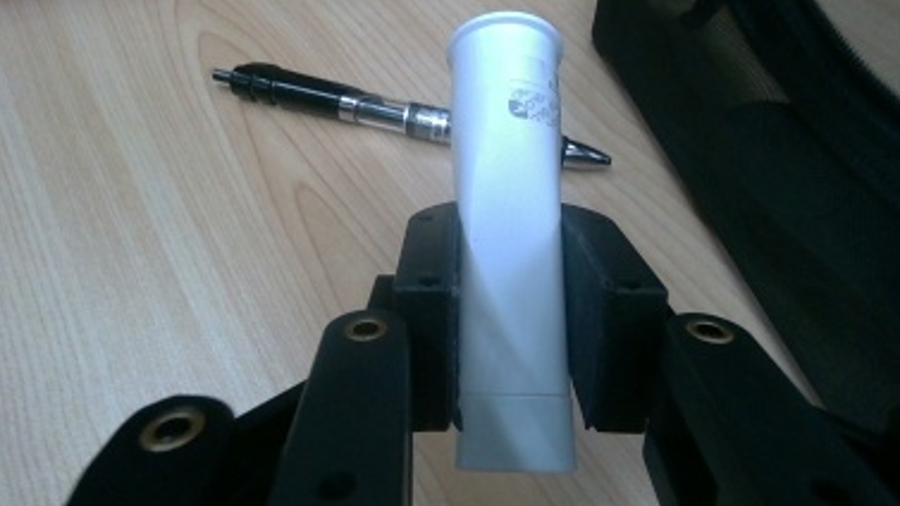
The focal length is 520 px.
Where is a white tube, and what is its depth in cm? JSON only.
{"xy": [507, 44], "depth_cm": 11.7}
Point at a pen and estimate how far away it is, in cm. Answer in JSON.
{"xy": [261, 82], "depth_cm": 18.8}
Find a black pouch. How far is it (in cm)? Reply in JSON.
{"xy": [820, 170], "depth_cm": 11.9}
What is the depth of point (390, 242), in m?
0.168
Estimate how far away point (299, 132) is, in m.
0.189
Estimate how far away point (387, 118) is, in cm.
18.4
